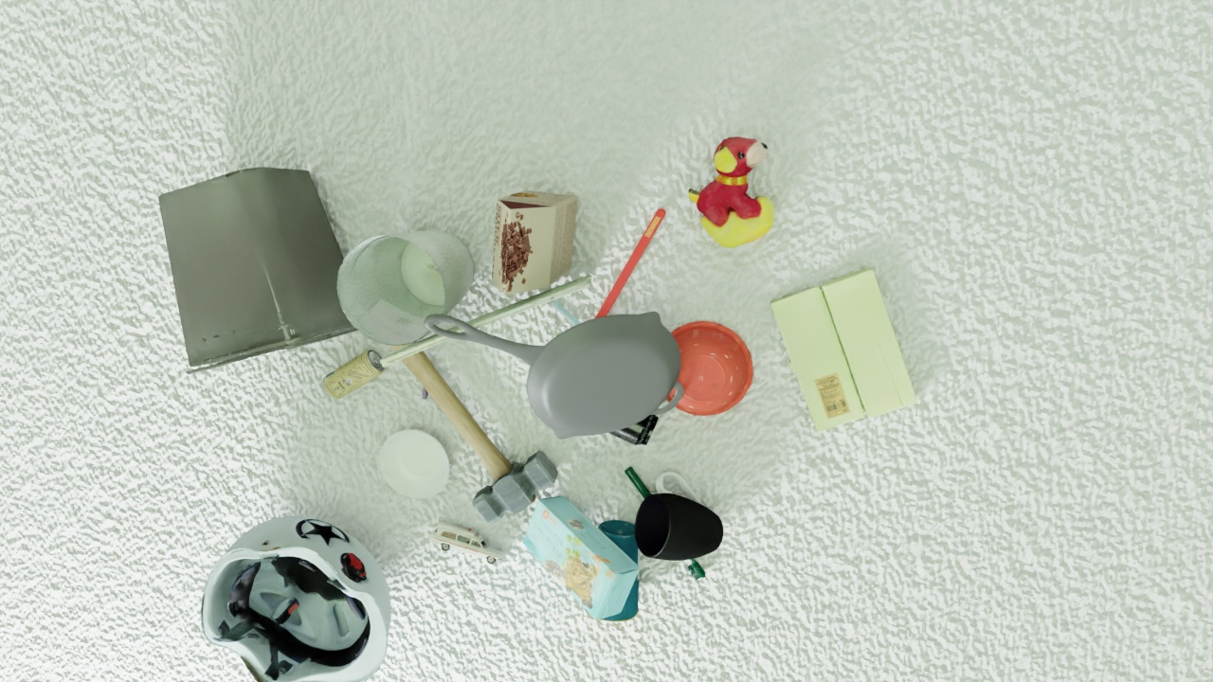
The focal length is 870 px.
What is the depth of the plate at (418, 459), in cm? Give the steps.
Edges: (378, 463), (449, 463)
Real size parallel to the image plane: about 10.2 cm
Apparent size = 449 - 378 = 71 px
Depth = focal length * real size / apparent size = 870 * 10.2 / 71 = 125.0 cm
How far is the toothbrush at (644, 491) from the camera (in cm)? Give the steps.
Edges: (625, 470), (701, 579)
Real size parallel to the image plane: about 18.4 cm
Apparent size = sqrt((701 - 625)^2 + (579 - 470)^2) = 133 px
Depth = focal length * real size / apparent size = 870 * 18.4 / 133 = 120.4 cm
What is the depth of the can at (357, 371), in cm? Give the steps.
Edges: (326, 391), (381, 358)
Real size parallel to the image plane: about 8.9 cm
Apparent size = sqrt((381 - 326)^2 + (391 - 358)^2) = 64 px
Depth = focal length * real size / apparent size = 870 * 8.9 / 64 = 121.0 cm
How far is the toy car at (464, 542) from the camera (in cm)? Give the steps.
Edges: (430, 534), (504, 554)
Real size parallel to the image plane: about 11.0 cm
Apparent size = sqrt((504 - 430)^2 + (554 - 534)^2) = 77 px
Depth = focal length * real size / apparent size = 870 * 11.0 / 77 = 124.3 cm
